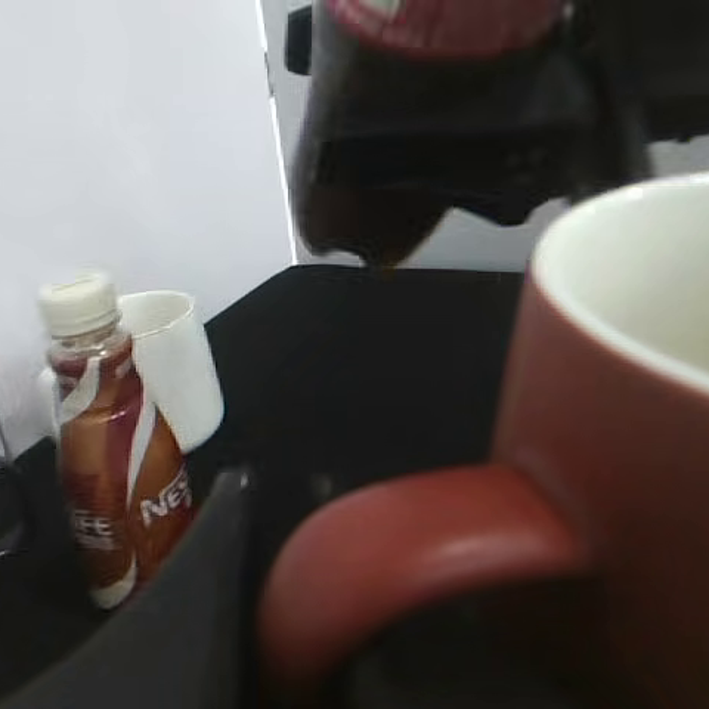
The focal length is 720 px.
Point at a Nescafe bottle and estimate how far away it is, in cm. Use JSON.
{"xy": [124, 480], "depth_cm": 32.1}
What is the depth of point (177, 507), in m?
0.340
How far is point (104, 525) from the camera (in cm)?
32.4
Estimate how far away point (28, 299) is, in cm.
50.9
